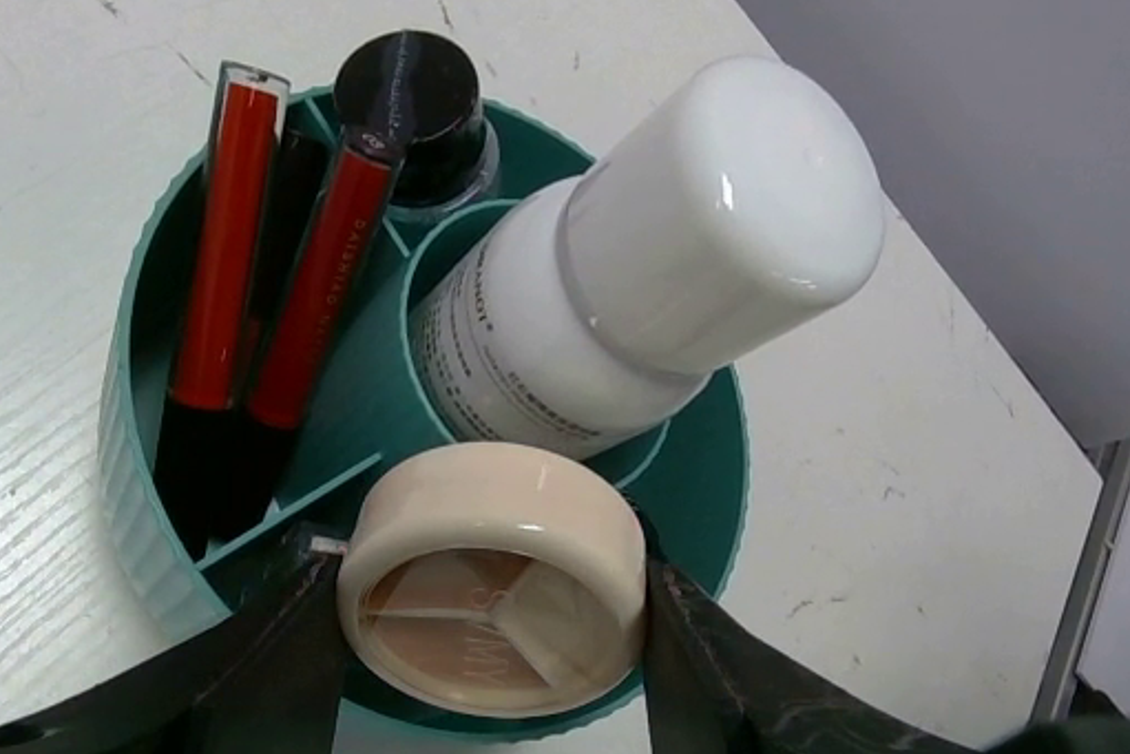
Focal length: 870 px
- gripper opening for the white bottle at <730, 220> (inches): 1.3
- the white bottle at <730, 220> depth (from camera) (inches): 4.1
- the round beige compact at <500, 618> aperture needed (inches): 1.8
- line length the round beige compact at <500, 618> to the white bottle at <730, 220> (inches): 2.8
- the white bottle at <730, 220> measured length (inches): 3.1
